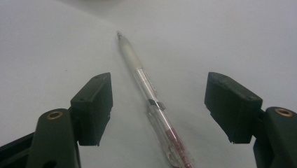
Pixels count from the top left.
distance from camera to the spot at pixel [275, 13]? In inches, please.
Answer: 8.3 inches.
Depth estimate for the spot at pixel [110, 63], please. In inches, please.
Answer: 6.1 inches.
For this image, determine the depth of the spot at pixel [171, 22]. In inches, please.
Answer: 7.4 inches.
